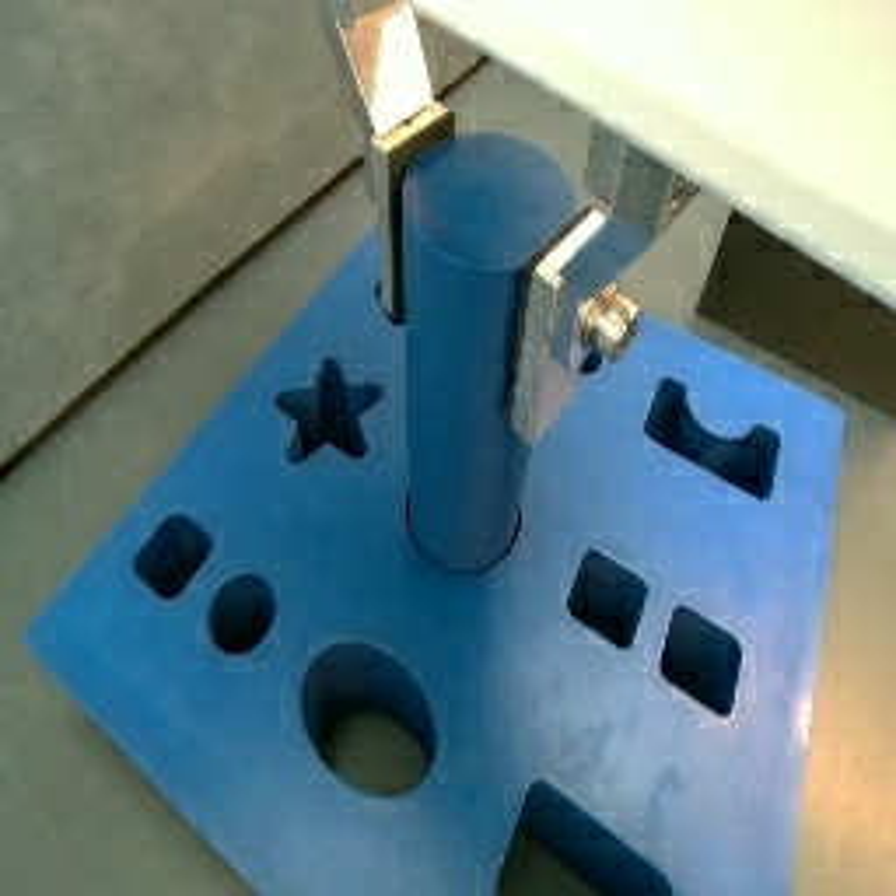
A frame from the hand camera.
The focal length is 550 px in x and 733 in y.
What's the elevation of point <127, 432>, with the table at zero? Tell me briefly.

It's 0.0 in up.

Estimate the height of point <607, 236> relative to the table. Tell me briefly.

It's 5.8 in up.

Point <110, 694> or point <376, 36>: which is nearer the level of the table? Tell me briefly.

Point <110, 694> is lower.

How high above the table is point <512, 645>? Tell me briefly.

Its height is 2.0 in.

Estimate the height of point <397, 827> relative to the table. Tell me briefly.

Its height is 2.0 in.

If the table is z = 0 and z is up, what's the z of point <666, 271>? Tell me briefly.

Its height is 0.0 in.

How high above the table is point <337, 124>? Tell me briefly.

Its height is 0.8 in.

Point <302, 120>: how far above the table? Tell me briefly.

Its height is 1.2 in.

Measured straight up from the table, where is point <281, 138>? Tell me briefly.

Its height is 1.2 in.

